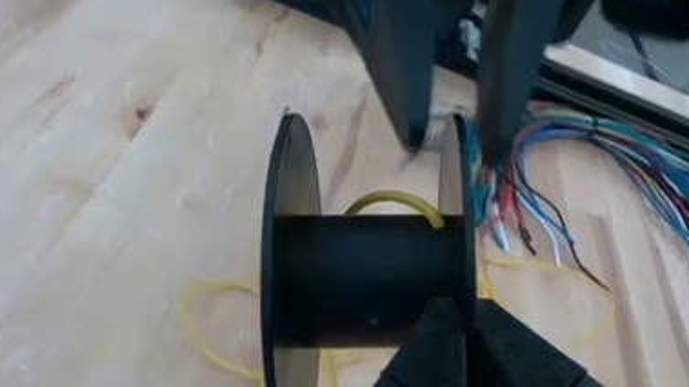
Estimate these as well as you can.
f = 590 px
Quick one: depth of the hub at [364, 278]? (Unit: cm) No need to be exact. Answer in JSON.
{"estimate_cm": 12}
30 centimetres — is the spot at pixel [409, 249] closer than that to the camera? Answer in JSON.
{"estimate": true}
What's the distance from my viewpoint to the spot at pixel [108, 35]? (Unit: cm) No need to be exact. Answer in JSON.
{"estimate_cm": 44}
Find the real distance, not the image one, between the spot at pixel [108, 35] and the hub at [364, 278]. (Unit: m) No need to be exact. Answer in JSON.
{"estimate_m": 0.38}
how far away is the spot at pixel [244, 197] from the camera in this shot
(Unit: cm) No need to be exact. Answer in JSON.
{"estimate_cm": 36}
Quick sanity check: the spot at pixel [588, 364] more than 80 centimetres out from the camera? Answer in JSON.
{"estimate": false}
